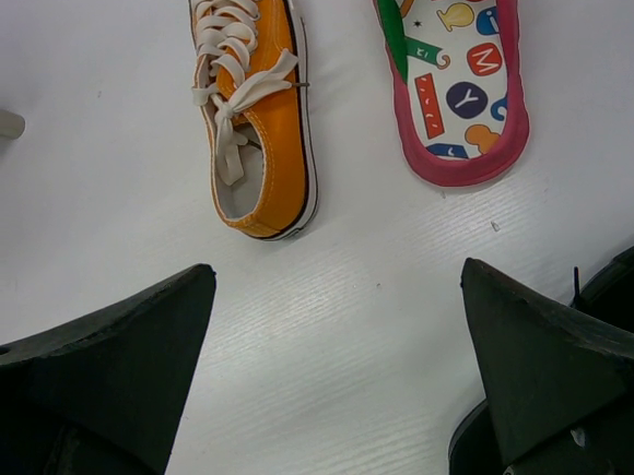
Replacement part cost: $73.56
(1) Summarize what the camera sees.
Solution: An orange canvas sneaker and a pink-edged item printed with letters and small pictures lie on a pale, slightly marked surface. Two dark gripper fingers reach in from the lower left and lower right. More black, curved shapes are partly visible at the right edge.
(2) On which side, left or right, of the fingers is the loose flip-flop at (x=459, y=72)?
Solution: Right
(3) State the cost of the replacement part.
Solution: $73.56
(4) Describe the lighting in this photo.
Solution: The lighting is soft and somewhat dim, with the pale surface looking greyish and darker toward the edges.
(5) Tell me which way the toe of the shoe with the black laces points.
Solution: The shoe's laces are white, not black, and its toe is cut off by the top edge of the photo.
